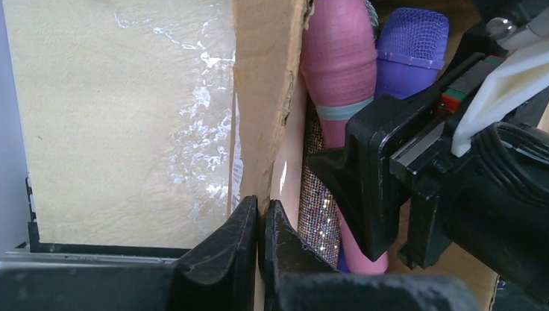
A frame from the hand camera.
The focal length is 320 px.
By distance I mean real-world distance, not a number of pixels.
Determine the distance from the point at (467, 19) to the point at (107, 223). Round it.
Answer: 38 centimetres
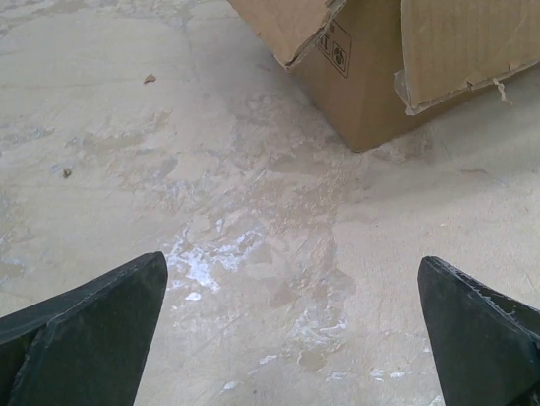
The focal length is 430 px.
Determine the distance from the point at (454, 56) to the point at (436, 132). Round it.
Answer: 10 centimetres
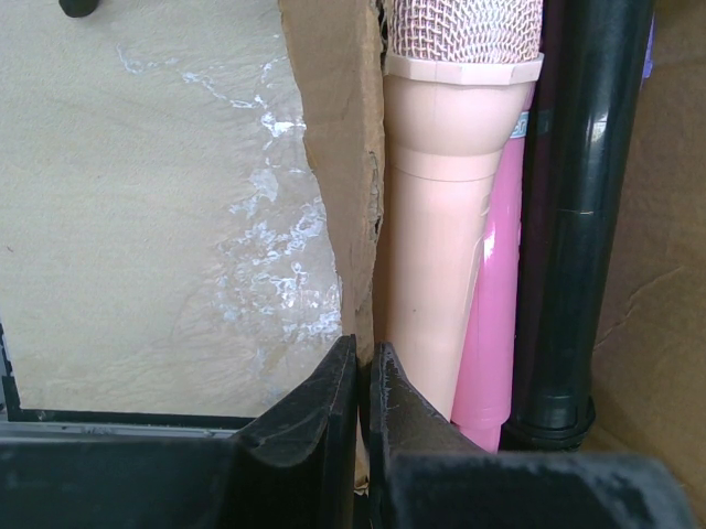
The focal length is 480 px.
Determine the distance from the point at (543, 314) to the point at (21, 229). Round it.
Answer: 32 centimetres
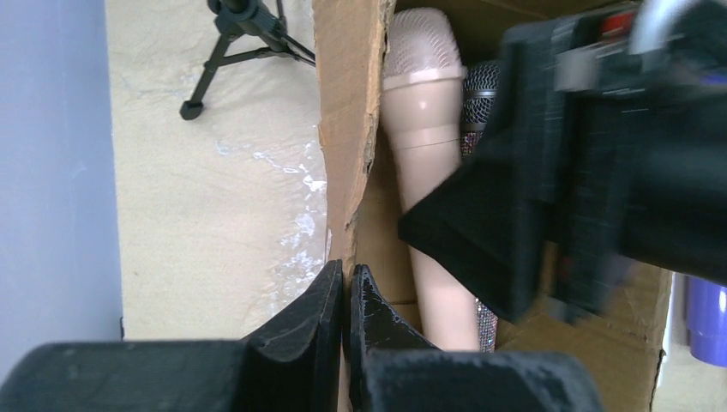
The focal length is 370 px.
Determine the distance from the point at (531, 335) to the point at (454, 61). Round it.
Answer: 17 centimetres
